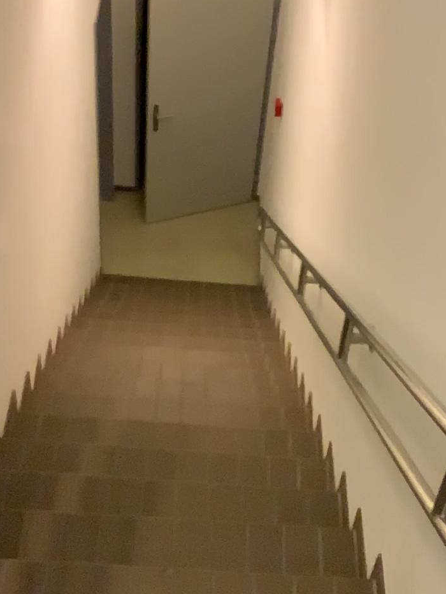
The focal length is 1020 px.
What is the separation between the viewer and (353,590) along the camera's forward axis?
262 centimetres

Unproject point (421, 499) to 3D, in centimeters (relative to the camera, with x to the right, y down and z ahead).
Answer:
(43, 44, 217)

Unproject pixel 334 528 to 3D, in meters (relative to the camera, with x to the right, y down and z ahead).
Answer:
(0.33, 0.69, 3.00)

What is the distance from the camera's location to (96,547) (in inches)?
109

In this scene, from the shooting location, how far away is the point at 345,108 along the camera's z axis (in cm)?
388

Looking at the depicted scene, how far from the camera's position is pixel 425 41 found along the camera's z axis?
256 cm

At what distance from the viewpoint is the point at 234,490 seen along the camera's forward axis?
128 inches

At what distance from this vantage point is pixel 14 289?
381 cm

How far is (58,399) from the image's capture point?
4.08 m

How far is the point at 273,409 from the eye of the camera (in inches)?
165

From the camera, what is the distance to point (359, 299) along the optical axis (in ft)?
10.6

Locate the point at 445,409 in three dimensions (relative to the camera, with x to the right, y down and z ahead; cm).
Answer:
(47, 23, 212)
